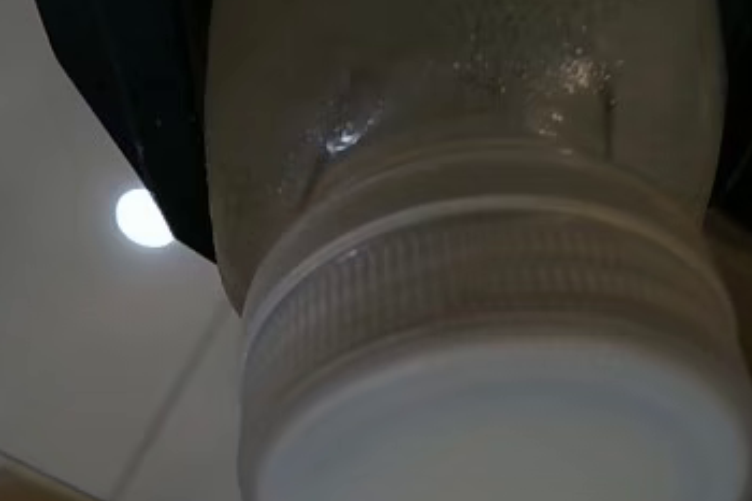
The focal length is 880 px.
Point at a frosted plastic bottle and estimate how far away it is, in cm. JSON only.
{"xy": [501, 411], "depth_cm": 6.0}
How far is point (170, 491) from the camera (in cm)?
94.5
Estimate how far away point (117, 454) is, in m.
0.900
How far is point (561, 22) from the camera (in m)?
0.067
